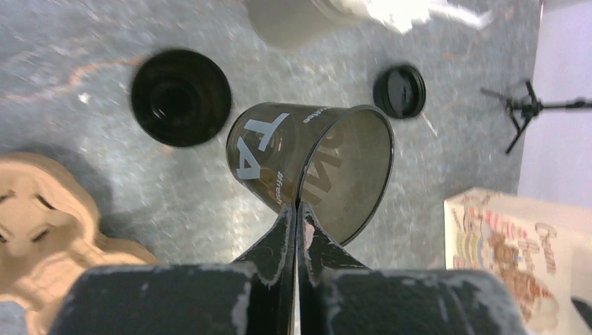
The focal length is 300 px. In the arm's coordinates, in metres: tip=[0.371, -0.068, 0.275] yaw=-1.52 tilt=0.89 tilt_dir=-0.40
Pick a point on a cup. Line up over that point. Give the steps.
Cup: pixel (309, 153)
Where the gripper would land: (269, 194)
Gap right in the picture ≈ 0.002 m
Gap up in the picture ≈ 0.026 m
Picture right, in the arm's axes = (cos(yaw), sin(yaw)) = (cos(-1.52), sin(-1.52)) = (0.051, -0.999)
Picture up, in the arm's axes = (-sin(yaw), cos(yaw)) = (0.999, 0.051)
Move = gap right × picture right + gap up × picture up = 0.002 × (0.051, -0.999) + 0.026 × (0.999, 0.051) = (0.026, -0.001) m
Goal = tip + move = (0.371, -0.068) + (0.026, -0.001) = (0.397, -0.069) m
Distance to move = √(0.026² + (-0.001)²) = 0.026 m
Lined up before moving (within 0.02 m)? 0.026 ≥ 0.02, so no
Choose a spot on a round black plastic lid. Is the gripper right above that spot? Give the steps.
Round black plastic lid: pixel (181, 98)
Where the gripper would land: (269, 194)
Gap right in the picture ≈ -0.026 m
Gap up in the picture ≈ 0.071 m
Picture right, in the arm's axes = (cos(yaw), sin(yaw)) = (cos(-1.52), sin(-1.52)) = (0.051, -0.999)
Picture up, in the arm's axes = (-sin(yaw), cos(yaw)) = (0.999, 0.051)
Move = gap right × picture right + gap up × picture up = -0.026 × (0.051, -0.999) + 0.071 × (0.999, 0.051) = (0.070, 0.030) m
Goal = tip + move = (0.371, -0.068) + (0.070, 0.030) = (0.441, -0.038) m
Distance to move = √(0.070² + 0.030²) = 0.076 m
Lined up (within 0.02 m)? 0.076 ≥ 0.02, so no
